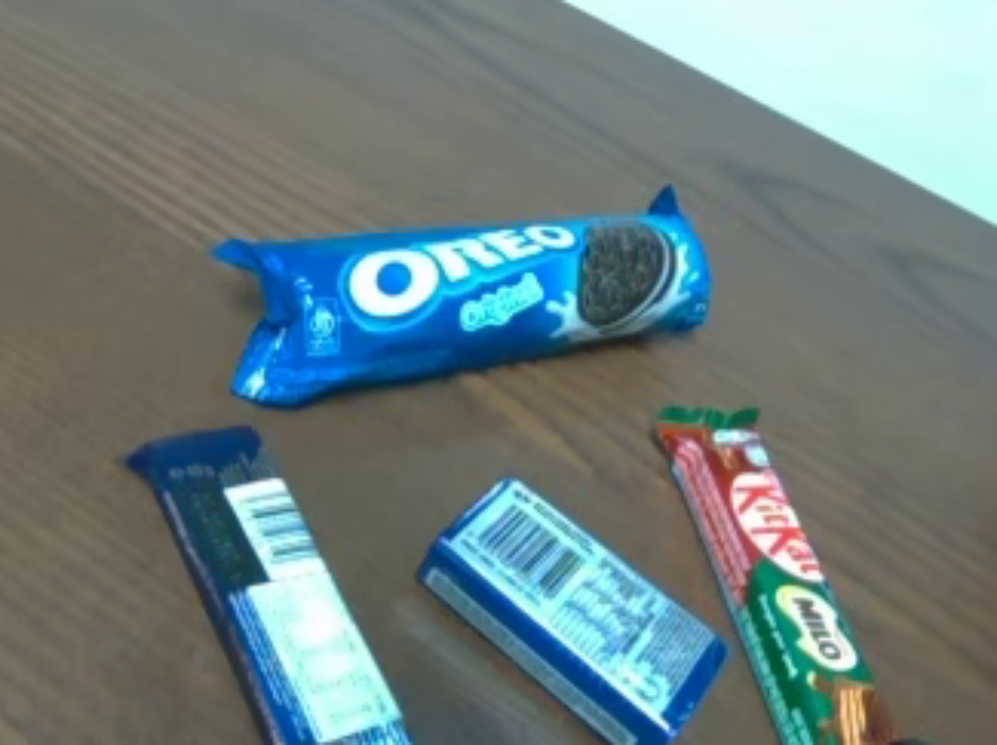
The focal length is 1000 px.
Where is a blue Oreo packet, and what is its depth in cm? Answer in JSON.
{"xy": [400, 305], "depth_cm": 29.7}
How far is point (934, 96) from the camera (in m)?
0.551
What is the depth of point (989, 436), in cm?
40.8
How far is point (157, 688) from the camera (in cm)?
23.4
